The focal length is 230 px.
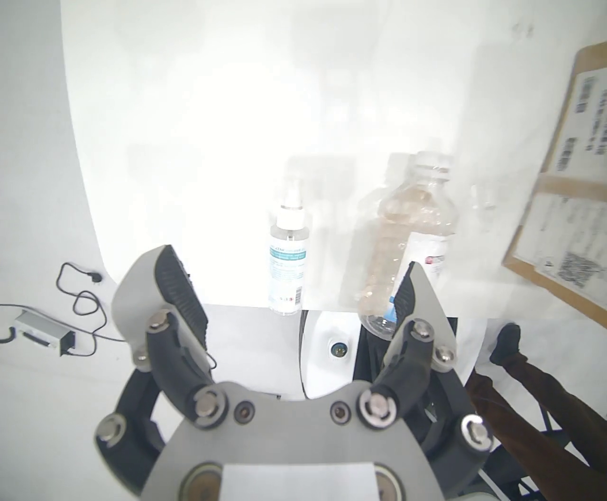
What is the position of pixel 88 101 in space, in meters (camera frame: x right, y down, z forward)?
(-0.189, -0.138, 0.190)

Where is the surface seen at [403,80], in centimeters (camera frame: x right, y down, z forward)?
(9.6, -15.2, 19.2)

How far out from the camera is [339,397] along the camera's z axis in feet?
0.205

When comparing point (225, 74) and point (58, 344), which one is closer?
point (225, 74)

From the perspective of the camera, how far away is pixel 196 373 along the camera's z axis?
0.071m

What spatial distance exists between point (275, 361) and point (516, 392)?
1570 mm

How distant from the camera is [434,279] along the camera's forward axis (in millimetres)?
204

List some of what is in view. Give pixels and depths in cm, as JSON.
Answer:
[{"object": "spray bottle", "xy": [285, 280], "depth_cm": 22.8}]

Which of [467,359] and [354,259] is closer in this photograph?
[354,259]

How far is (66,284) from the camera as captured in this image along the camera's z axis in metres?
0.926

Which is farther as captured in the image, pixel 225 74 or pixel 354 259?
pixel 354 259

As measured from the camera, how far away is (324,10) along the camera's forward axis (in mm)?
170

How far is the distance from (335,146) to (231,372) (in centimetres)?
123.9

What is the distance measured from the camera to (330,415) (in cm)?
5.8

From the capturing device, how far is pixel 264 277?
0.875 feet

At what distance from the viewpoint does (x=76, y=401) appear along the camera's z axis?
47.79 inches

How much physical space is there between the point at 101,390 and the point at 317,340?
1363 millimetres

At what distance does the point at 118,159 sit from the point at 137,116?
45 mm
